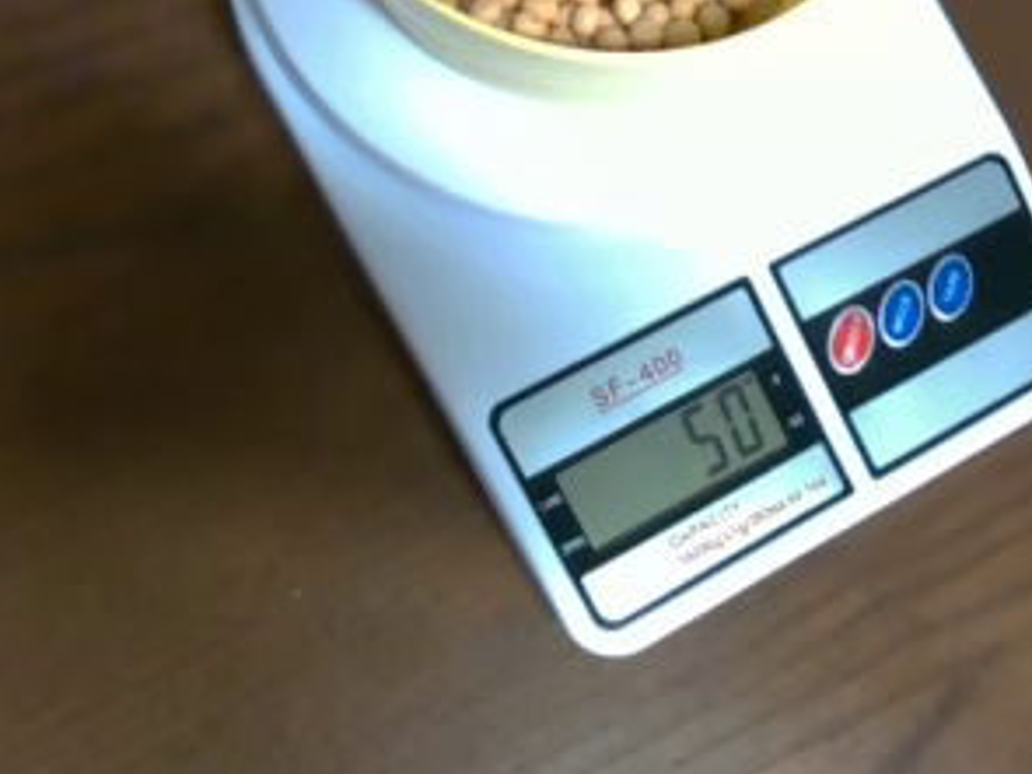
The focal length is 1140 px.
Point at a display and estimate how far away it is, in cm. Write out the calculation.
Position in the image: (715, 432)
Edge pixels: (575, 511), (772, 404)
Size in pixels = sqrt((772 - 575)^2 + (511 - 404)^2) = 224 px
Actual size ≈ 5.1 cm
Distance = focal length * actual size / size in pixels = 1140 * 5.1 / 224 = 26.0 cm
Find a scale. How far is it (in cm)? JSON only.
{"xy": [729, 292], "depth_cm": 25.5}
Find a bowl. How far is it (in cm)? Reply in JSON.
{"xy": [519, 64], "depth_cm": 20.1}
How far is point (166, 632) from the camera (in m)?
0.24
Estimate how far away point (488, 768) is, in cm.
25.6
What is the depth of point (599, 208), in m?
0.24
